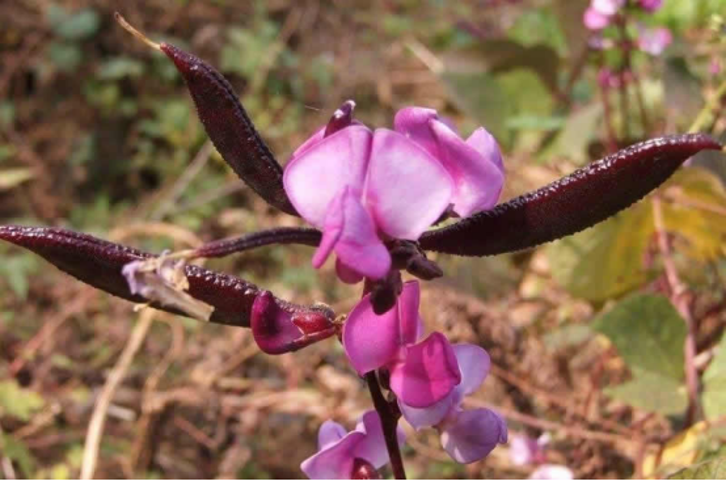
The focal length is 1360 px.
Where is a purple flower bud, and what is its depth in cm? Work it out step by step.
Position in the image: (286, 327)
Edge pixels: (250, 320), (334, 333)
Size in pixels = sqrt((334 - 250)^2 + (333 - 320)^2) = 85 px
Physical size: about 1.5 cm
Distance = focal length * physical size / size in pixels = 1360 * 1.5 / 85 = 24.0 cm
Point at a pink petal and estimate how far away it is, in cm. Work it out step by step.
Position in the image: (405, 186)
Edge pixels: (388, 130), (420, 235)
Size in pixels = sqrt((420 - 388)^2 + (235 - 130)^2) = 110 px
Physical size: about 1.9 cm
Distance = focal length * physical size / size in pixels = 1360 * 1.9 / 110 = 23.5 cm
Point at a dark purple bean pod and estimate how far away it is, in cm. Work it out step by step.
Position in the image: (569, 199)
Edge pixels: (425, 249), (716, 142)
Size in pixels = sqrt((716 - 425)^2 + (249 - 142)^2) = 310 px
Physical size: about 5.5 cm
Distance = focal length * physical size / size in pixels = 1360 * 5.5 / 310 = 24.1 cm
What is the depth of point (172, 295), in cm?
23.3
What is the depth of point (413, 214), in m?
0.235
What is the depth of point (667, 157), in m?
0.233
